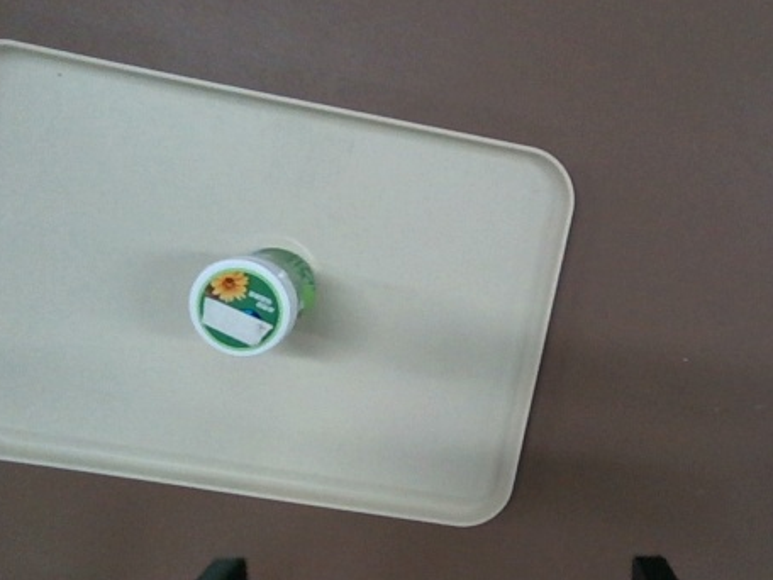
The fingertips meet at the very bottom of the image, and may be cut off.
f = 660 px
The forward distance from the fingertips along the gripper's pointing direction to the tray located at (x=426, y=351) is 299 millimeters.
Aiming the tool tip at the tray without moving forward requires 32 millimeters to the left and 5 millimeters up.
